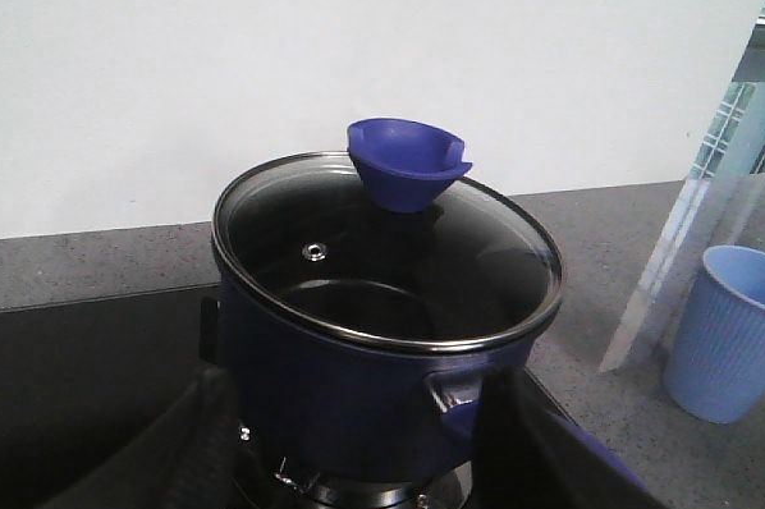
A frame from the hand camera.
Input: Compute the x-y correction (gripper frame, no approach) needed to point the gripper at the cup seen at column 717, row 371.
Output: Aligning the claw with the cup seen at column 717, row 371 in gripper coordinates takes 0.239 meters to the right and 0.159 meters down.
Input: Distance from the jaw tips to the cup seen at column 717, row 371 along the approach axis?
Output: The cup seen at column 717, row 371: 0.263 meters.
